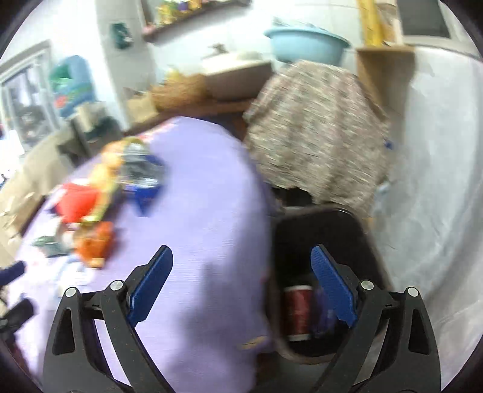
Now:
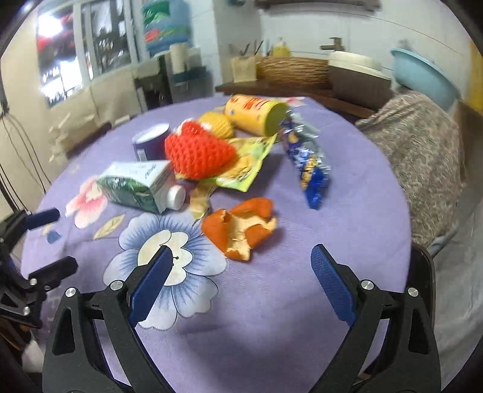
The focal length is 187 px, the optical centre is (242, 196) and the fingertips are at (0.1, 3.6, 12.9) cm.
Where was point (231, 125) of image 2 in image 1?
[110, 171]
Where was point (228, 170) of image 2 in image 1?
[92, 209]
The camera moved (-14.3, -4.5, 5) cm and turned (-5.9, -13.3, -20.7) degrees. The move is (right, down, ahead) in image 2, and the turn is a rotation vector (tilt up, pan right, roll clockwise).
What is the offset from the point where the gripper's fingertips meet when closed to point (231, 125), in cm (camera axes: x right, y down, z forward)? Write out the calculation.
In image 1: (110, 171)
Lens distortion: too large to triangulate
Depth ≈ 32.6 cm
Right of the camera ≈ -1.9 cm
Down from the camera ≈ -13.0 cm
From the fingertips = (right, down, depth) − fingertips = (-1.9, -13.0, 32.6) − (0.1, 3.6, 12.9) = (-2.0, -16.6, 19.7) cm
Between the fingers? no
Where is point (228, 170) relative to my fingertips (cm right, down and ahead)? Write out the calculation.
In image 1: (92, 209)
Lens distortion: too large to triangulate
Depth ≈ 20.4 cm
Right of the camera = (x − centre x) × depth ÷ focal length = (228 − 242) × 20.4 ÷ 187 = -1.5 cm
Down from the camera = (y − centre y) × depth ÷ focal length = (170 − 196) × 20.4 ÷ 187 = -2.8 cm
From the fingertips = (right, down, depth) − fingertips = (-1.5, -2.8, 20.4) − (0.1, 3.6, 12.9) = (-1.6, -6.4, 7.5) cm
Between the fingers? no
